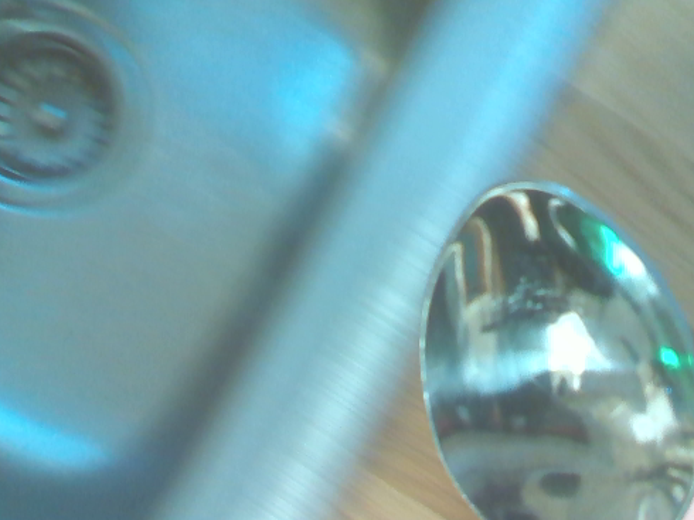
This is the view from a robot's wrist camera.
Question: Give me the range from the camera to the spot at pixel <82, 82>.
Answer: around 49.2 centimetres

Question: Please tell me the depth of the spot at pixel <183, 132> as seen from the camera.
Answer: around 49.0 centimetres

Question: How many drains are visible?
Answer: There is one drain.

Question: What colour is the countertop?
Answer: Light brown, with a wood grain.

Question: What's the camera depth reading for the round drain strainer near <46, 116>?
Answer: around 49.1 centimetres

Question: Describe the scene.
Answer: A metal sink with a round drain fills the left side, its brushed rim running diagonally across the view. To the right, a shiny spoon is seen close up over a wood-grain surface, with bright and green reflections in its bowl. The picture is rather blurry.

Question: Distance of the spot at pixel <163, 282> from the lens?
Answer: around 48.5 centimetres

